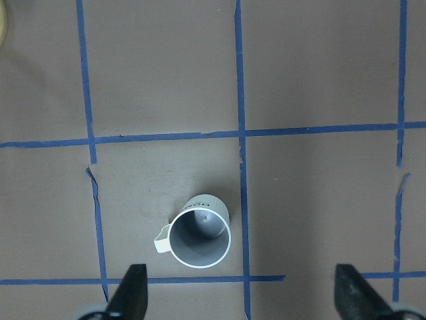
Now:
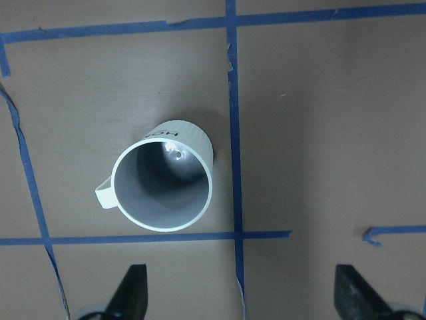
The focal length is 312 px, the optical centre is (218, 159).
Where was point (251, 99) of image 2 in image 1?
[255, 181]
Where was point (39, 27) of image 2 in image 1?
[119, 134]
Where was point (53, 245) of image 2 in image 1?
[108, 285]
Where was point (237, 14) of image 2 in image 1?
[245, 129]
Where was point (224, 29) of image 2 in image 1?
[237, 137]
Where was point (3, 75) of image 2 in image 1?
[92, 163]
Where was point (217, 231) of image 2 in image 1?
[230, 275]
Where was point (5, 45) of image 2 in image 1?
[96, 144]
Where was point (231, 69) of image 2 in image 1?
[241, 162]
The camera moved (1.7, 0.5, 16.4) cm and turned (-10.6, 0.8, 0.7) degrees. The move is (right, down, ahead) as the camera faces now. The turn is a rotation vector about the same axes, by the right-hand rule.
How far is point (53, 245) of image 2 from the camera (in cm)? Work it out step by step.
Same point in image 1: (108, 285)
Lens distortion: small
With the camera's turn undone = (108, 285) rotated by (10.6, -0.8, -0.7) degrees = (110, 224)
Parallax in x = 110 - 53 = 57 px
Pixels from centre = 110 - 218 = -108 px
Depth = (focal length * move right - pixels from centre * move ahead) / parallax = (312 * 1.7 - (-108) * 16.4) / 57 = (530.4 - (-1771.2)) / 57 = 2301.6 / 57 = 40.4 cm
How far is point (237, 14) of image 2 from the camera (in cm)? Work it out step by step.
Same point in image 1: (245, 129)
Lens distortion: small
With the camera's turn undone = (245, 129) rotated by (10.6, -0.8, -0.7) degrees = (241, 69)
Parallax in y = 69 - 14 = 55 px
Pixels from centre = 69 - 159 = -90 px
Depth = (focal length * move down - pixels from centre * move ahead) / parallax = (312 * 0.5 - (-90) * 16.4) / 55 = (156 - (-1476)) / 55 = 1632 / 55 = 29.7 cm
